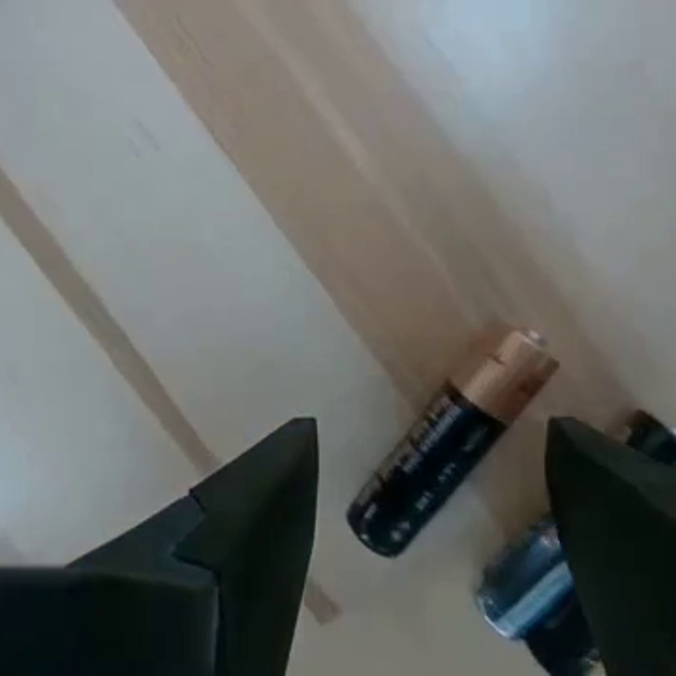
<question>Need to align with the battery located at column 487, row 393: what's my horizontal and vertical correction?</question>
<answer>right: 1.0 cm and up: 0.9 cm</answer>
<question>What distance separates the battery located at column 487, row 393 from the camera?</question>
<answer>10.9 cm</answer>
